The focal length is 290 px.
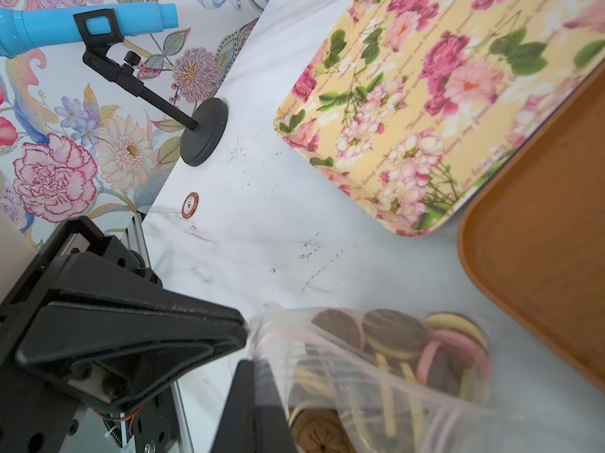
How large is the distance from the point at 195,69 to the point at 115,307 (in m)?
0.508

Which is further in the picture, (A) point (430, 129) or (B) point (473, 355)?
(A) point (430, 129)

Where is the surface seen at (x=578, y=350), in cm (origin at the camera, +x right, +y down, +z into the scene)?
(11.8, 5.0, 15.2)

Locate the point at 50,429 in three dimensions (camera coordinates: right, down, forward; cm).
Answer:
(-10.1, 7.6, 10.3)

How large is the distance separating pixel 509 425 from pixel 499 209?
0.329ft

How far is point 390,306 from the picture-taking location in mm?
207

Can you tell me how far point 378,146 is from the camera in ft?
0.810

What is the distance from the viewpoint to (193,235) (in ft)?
1.277

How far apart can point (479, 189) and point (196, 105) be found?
495 mm

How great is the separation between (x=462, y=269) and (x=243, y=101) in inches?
13.63

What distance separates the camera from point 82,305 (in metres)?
0.103

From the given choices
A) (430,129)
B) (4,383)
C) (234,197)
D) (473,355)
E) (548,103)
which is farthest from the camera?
(234,197)

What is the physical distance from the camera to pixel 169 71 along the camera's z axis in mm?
474

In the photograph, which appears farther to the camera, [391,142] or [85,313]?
[391,142]

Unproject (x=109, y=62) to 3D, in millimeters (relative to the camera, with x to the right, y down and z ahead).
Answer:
(-250, -199, 334)

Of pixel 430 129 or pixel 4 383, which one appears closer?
pixel 4 383

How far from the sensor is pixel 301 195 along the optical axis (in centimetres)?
28.5

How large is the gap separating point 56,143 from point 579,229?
619 mm

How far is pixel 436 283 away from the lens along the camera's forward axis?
19.5 centimetres

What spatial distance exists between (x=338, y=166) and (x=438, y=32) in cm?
11.9

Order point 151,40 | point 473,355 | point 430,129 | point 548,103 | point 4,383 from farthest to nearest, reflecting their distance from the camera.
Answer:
point 151,40 > point 430,129 > point 548,103 > point 473,355 > point 4,383

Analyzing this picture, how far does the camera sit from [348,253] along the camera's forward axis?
236 mm

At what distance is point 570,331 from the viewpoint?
156 mm
